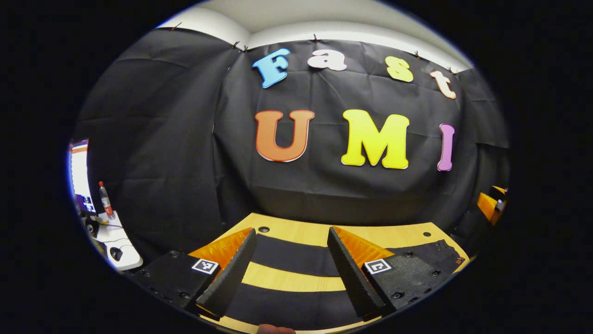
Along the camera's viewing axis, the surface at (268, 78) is 79.9 cm out.
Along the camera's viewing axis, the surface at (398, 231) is 54.6 cm out.
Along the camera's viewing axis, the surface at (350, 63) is 65.0 cm out.
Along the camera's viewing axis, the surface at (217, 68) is 71.5 cm out.
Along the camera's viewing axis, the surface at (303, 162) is 78.2 cm out.
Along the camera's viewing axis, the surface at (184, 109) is 65.0 cm out.
